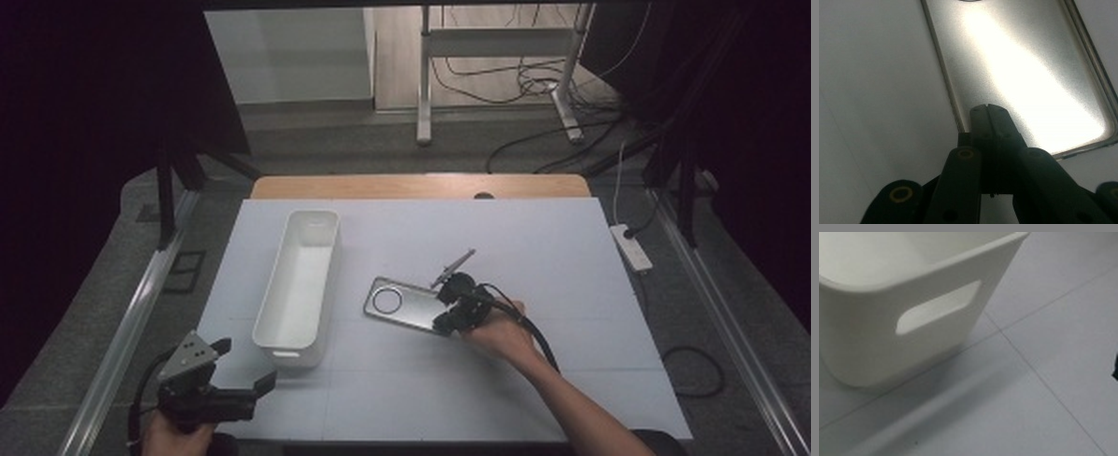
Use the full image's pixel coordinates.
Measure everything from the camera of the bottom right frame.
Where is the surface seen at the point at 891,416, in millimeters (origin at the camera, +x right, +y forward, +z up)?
(-40, 188, -37)

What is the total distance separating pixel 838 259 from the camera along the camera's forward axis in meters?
0.230

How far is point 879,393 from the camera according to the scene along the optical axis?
0.632 feet

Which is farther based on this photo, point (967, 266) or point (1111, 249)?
point (1111, 249)

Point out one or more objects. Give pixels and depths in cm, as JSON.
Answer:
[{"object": "long white plastic bin", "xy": [891, 238], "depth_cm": 24.9}]

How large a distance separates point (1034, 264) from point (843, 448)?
0.177 metres

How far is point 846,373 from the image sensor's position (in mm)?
168

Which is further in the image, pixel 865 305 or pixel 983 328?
pixel 983 328

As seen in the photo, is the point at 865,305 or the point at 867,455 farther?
the point at 867,455

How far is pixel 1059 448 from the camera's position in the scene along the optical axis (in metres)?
0.202

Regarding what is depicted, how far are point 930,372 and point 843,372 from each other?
2.11 inches

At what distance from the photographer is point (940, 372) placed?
0.208m

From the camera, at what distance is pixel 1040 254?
0.275m

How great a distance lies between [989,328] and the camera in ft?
0.759

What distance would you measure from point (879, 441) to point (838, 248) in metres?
0.133

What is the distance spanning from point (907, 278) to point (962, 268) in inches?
0.94

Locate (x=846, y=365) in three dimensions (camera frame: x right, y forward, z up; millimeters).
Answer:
(-55, 160, -10)

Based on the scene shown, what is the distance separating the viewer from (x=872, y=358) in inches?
6.20
